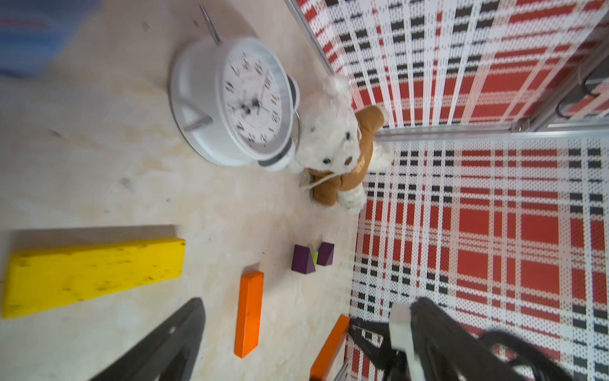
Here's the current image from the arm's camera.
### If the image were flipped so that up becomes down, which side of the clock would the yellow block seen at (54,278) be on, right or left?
left

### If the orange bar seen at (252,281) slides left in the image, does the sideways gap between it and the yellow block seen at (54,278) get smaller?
yes

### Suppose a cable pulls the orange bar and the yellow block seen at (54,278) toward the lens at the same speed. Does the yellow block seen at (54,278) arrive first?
yes

